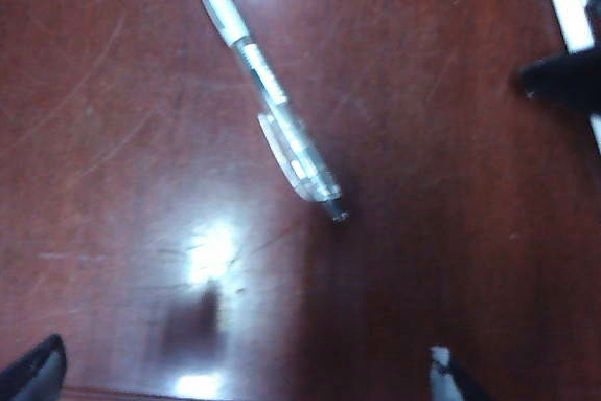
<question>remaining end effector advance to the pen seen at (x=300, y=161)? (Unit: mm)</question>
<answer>Close to 109 millimetres.</answer>
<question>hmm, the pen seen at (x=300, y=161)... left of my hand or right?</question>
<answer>Right.</answer>
